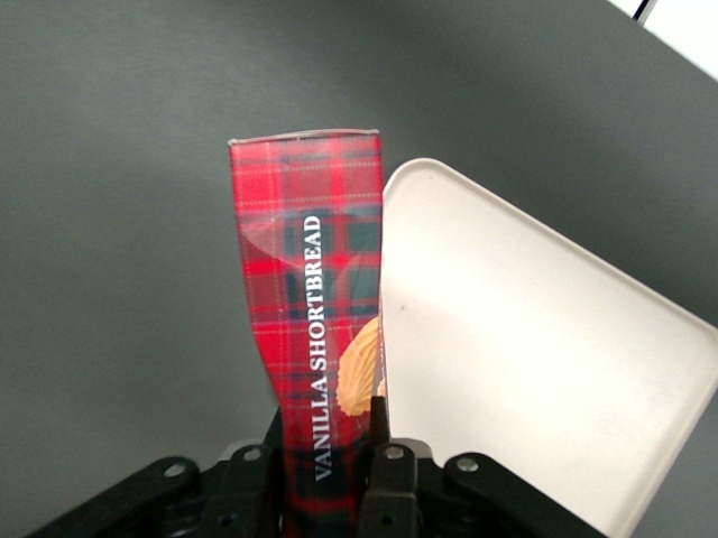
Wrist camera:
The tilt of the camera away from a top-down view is 6°.
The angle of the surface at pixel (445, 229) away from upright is 90°.
